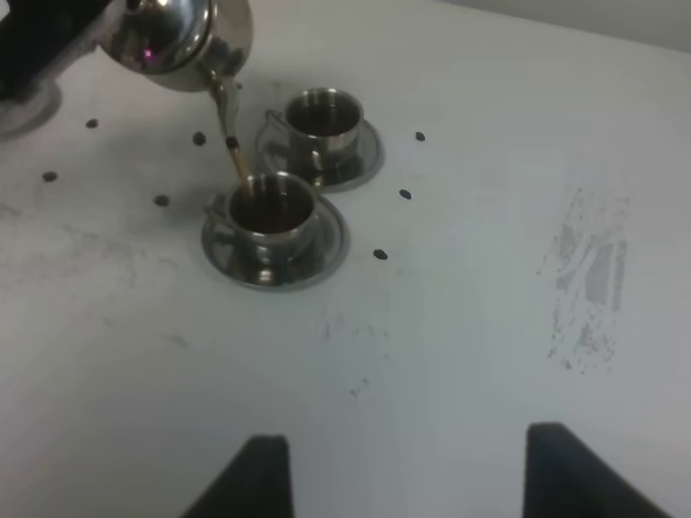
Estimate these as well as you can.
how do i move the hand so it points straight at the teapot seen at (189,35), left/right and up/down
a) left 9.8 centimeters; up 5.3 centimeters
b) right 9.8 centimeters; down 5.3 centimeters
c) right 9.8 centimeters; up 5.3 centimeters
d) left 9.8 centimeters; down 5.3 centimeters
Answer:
a
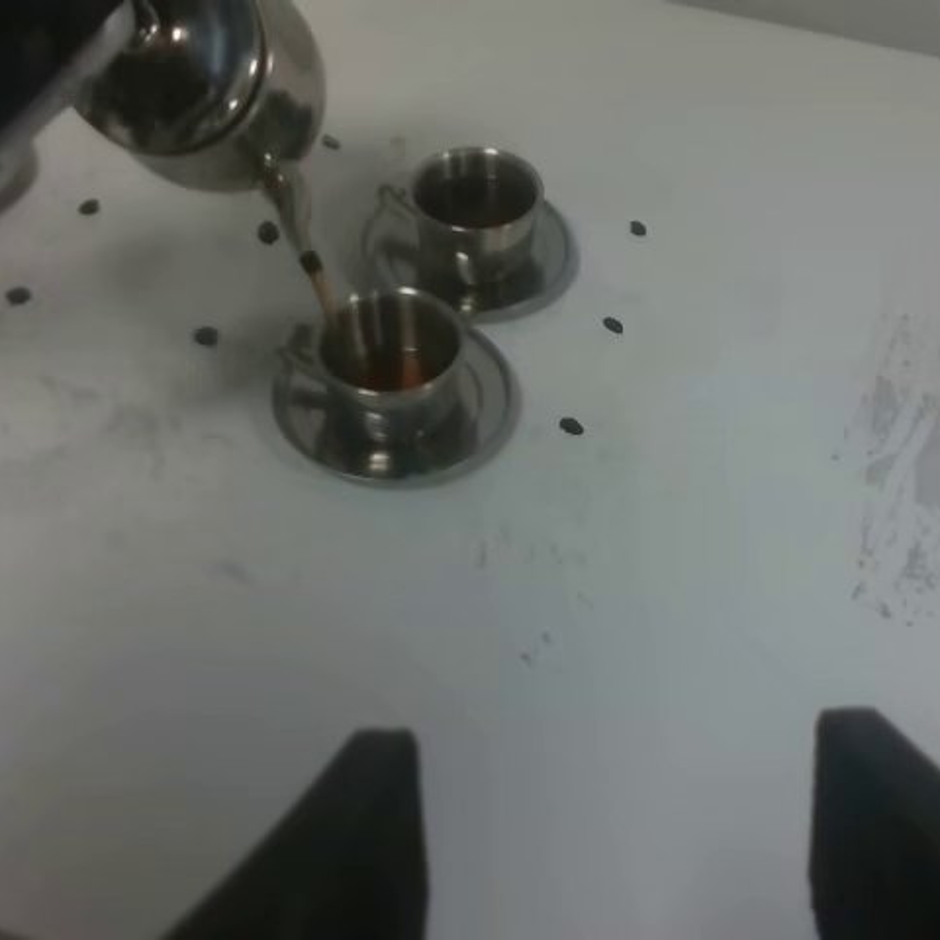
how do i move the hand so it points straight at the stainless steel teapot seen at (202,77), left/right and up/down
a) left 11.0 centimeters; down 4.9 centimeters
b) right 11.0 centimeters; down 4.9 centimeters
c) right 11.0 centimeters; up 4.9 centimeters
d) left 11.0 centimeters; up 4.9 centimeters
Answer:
d
